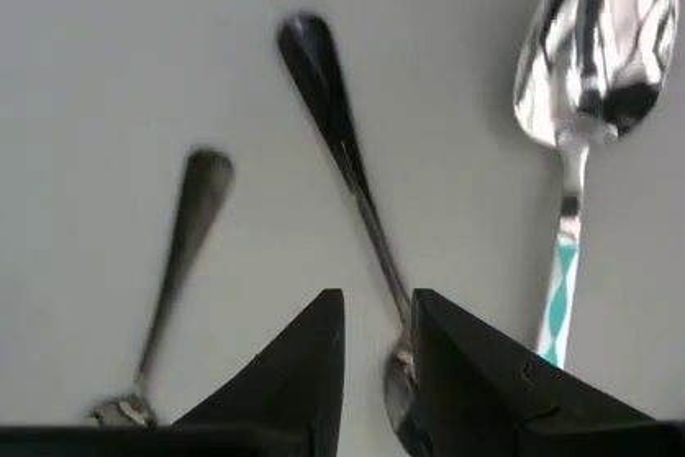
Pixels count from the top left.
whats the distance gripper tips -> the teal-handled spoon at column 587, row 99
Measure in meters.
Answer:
0.098 meters
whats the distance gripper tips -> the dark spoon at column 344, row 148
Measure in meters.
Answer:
0.084 meters
